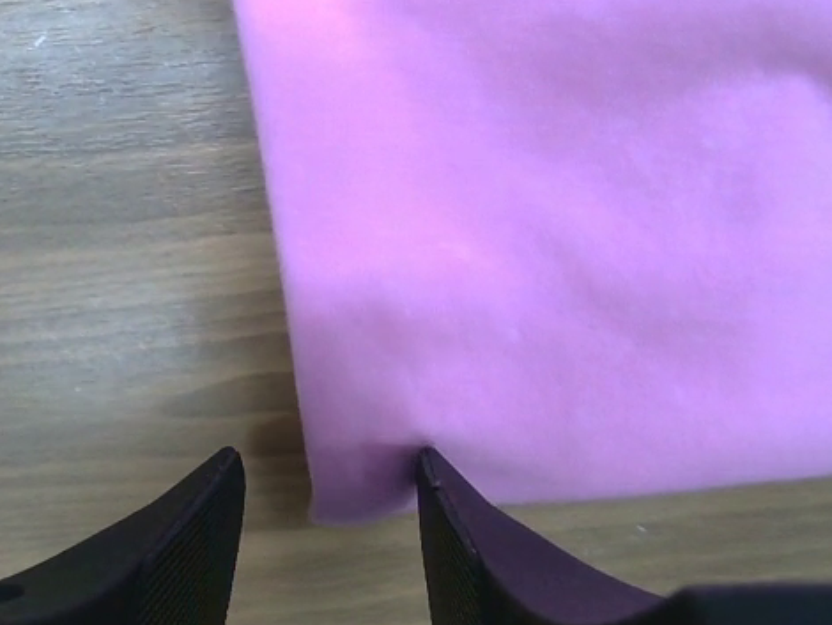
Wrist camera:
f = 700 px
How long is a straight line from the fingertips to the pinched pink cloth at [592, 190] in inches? 3.1 in
